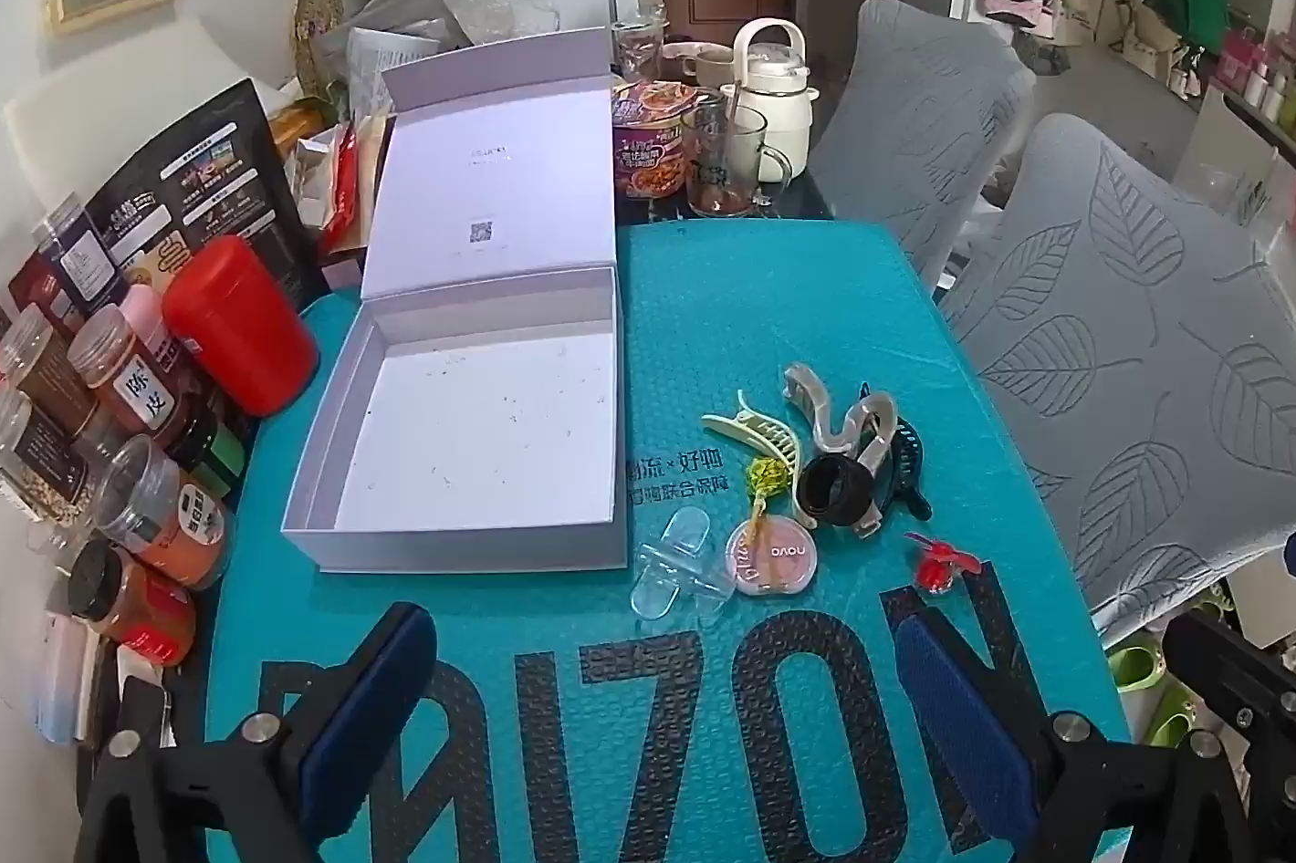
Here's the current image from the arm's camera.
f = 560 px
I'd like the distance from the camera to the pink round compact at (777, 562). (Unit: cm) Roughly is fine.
About 32 cm.
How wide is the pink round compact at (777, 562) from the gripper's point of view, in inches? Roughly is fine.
About 2 in.
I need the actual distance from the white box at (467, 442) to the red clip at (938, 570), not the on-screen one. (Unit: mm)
About 333 mm.
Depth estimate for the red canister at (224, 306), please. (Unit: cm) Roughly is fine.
About 34 cm.
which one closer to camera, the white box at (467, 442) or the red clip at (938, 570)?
The red clip.
